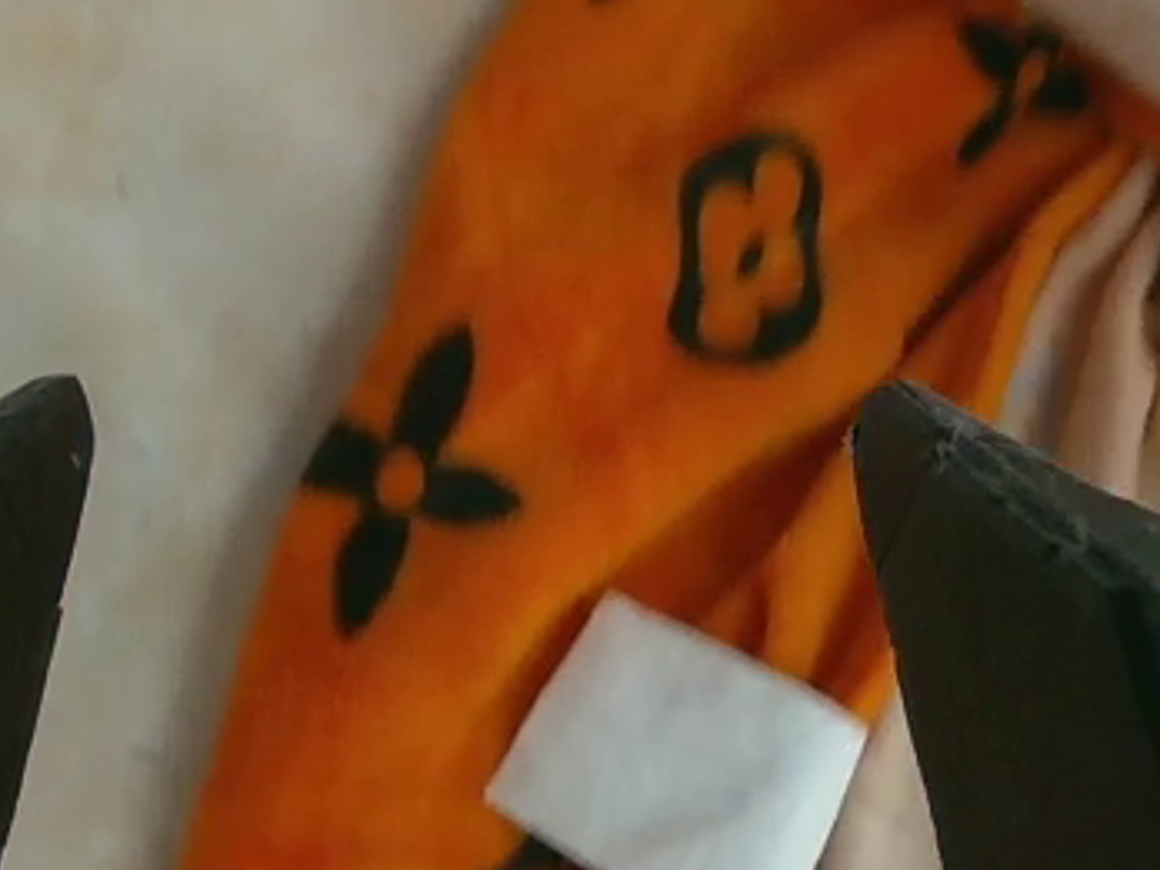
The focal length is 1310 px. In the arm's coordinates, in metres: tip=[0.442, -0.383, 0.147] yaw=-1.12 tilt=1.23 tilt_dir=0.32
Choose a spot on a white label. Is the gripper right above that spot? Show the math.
White label: pixel (681, 778)
Spot straight below the gripper: (272, 534)
Gap right in the picture ≈ 0.073 m
Gap up in the picture ≈ -0.044 m
Picture right, in the arm's axes = (cos(yaw), sin(yaw)) = (cos(-1.12), sin(-1.12)) = (0.436, -0.900)
Picture up, in the arm's axes = (-sin(yaw), cos(yaw)) = (0.900, 0.436)
Move = gap right × picture right + gap up × picture up = 0.073 × (0.436, -0.900) + (-0.044) × (0.900, 0.436) = (-0.008, -0.085) m
Target = tip + move = (0.442, -0.383) + (-0.008, -0.085) = (0.434, -0.468) m
Length of the move = √((-0.008)² + (-0.085)²) = 0.085 m
Lined up (within 0.02 m)? 0.085 ≥ 0.02, so no
